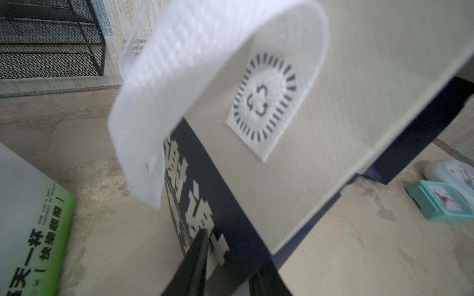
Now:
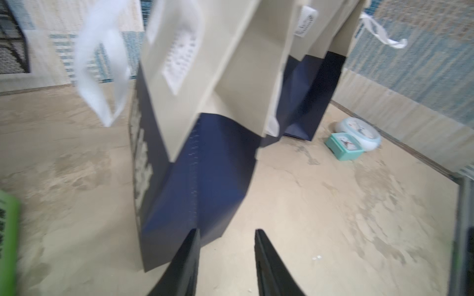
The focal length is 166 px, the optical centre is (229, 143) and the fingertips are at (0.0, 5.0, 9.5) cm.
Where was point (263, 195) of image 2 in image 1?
[311, 249]
